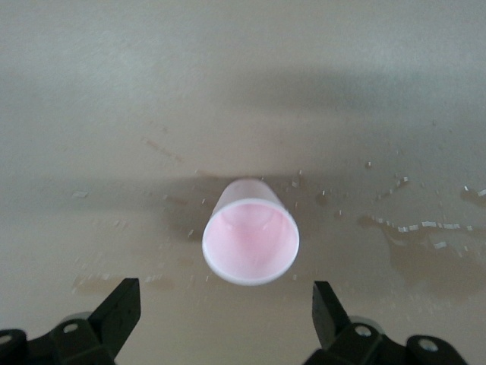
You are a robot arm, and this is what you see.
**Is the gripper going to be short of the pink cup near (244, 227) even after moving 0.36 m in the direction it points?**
No

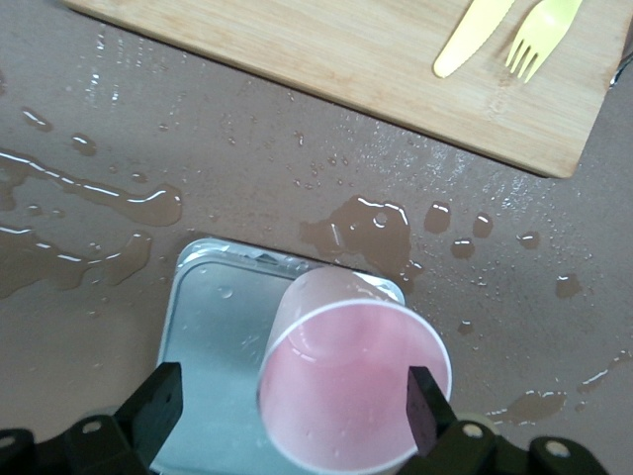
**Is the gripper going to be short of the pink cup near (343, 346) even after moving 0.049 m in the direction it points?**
Yes

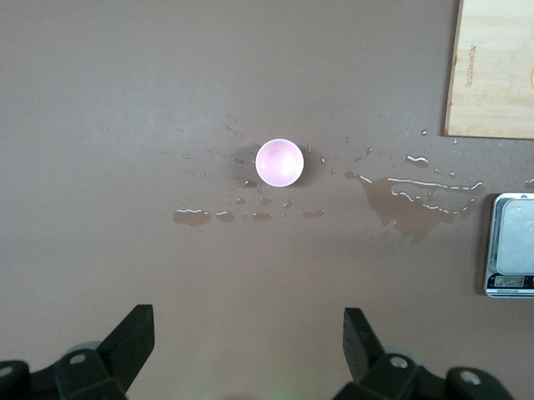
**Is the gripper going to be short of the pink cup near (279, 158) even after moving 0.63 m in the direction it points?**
No

